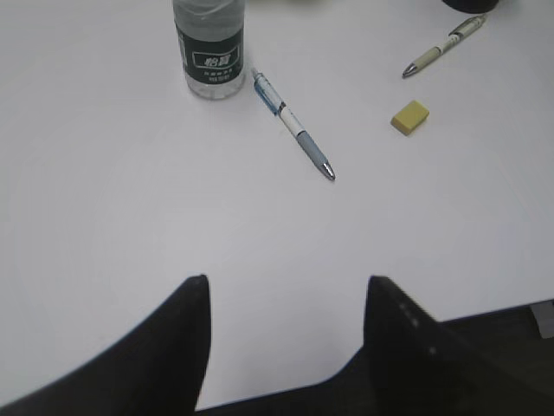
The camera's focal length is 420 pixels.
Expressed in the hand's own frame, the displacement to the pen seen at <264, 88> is 1.8 centimetres left, 2.0 centimetres up and 33.5 centimetres forward.
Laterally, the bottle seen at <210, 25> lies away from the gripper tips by 5.7 centimetres left.
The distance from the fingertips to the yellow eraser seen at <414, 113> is 34.6 centimetres.
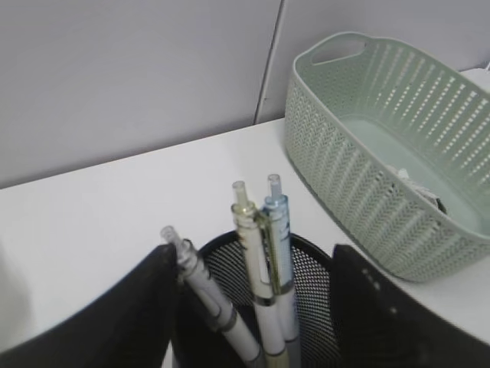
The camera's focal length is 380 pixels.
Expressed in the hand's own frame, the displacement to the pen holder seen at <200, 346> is 2.4 centimetres left, 6.2 centimetres down and 3.5 centimetres forward.
